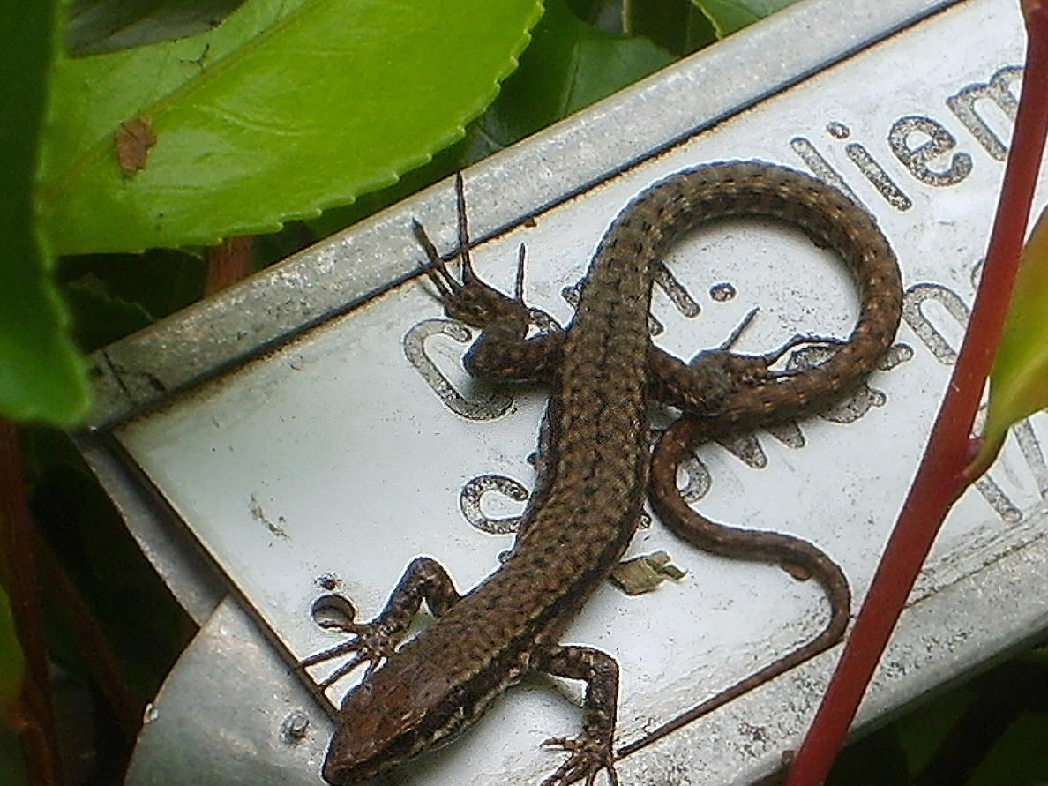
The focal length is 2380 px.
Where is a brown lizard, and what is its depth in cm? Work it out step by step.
Location: (597, 473)
Endpoints: (354, 782), (805, 178)
Span in pixels = √((805 − 354)² + (782 − 178)²) = 754 px
True span ≈ 6.1 cm
Depth = focal length × true span ÷ span in pixels = 2380 × 6.1 ÷ 754 = 19.3 cm
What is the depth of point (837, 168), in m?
0.197
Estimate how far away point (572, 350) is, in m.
0.203
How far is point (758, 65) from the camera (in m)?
0.197
